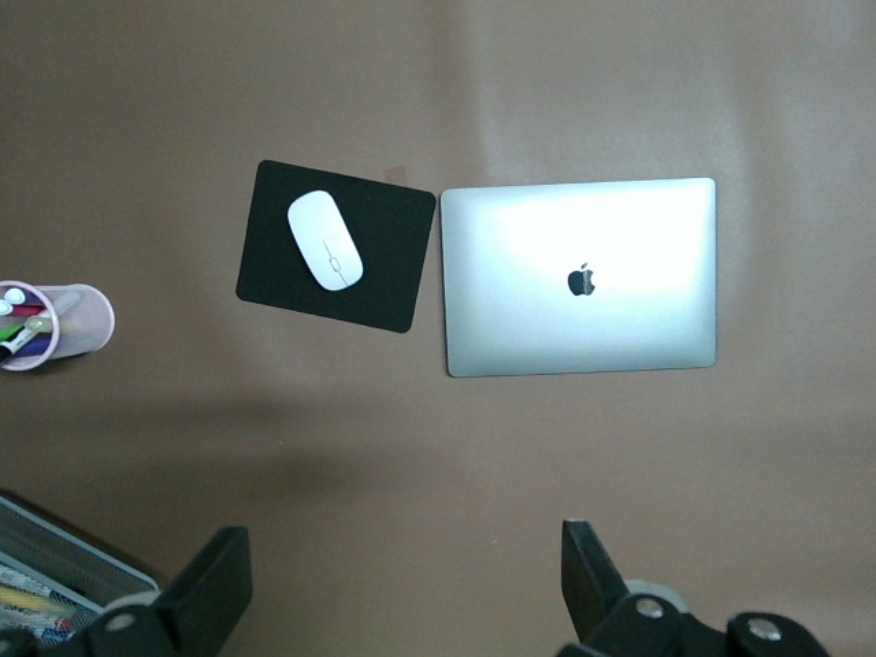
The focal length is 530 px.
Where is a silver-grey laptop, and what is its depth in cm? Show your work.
Pixel: (589, 277)
Edges: (444, 283), (714, 272)
Size in the image = √((714 − 444)² + (283 − 272)²) = 270 px
Actual size ≈ 30.1 cm
Distance = focal length × actual size / size in the image = 530 × 30.1 / 270 = 59.1 cm
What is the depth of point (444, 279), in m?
0.597
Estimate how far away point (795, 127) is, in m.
0.575
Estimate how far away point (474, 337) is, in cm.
60.2
